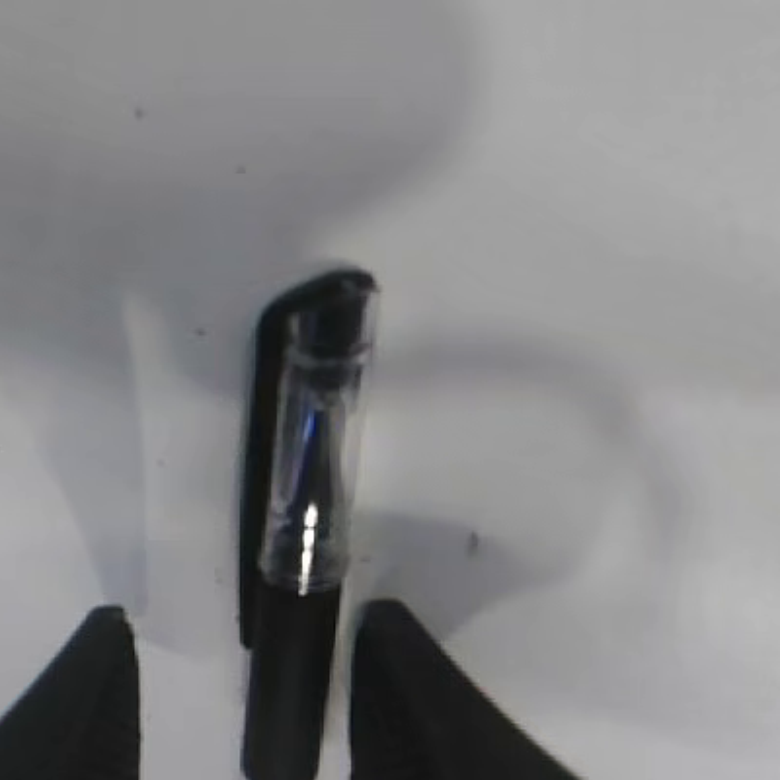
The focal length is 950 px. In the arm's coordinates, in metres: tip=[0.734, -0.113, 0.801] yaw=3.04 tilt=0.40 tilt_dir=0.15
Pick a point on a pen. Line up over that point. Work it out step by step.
Pen: at (305, 507)
Where the gripper would land: (240, 630)
Offset right in the picture ≈ 0.010 m
Offset up in the picture ≈ 0.024 m
Picture right, in the arm's axes = (cos(yaw), sin(yaw)) = (cos(3.04), sin(3.04)) = (-0.995, 0.101)
Picture up, in the arm's axes = (-sin(yaw), cos(yaw)) = (-0.101, -0.995)
Move = offset right * picture right + offset up * picture up = 0.010 * (-0.995, 0.101) + 0.024 * (-0.101, -0.995) = (-0.012, -0.023) m
Goal = tip + move = (0.734, -0.113) + (-0.012, -0.023) = (0.722, -0.136) m
Length of the move = sqrt((-0.012)^2 + (-0.023)^2) = 0.026 m
Lined up before moving (within 0.02 m)? 0.026 >= 0.02, so no
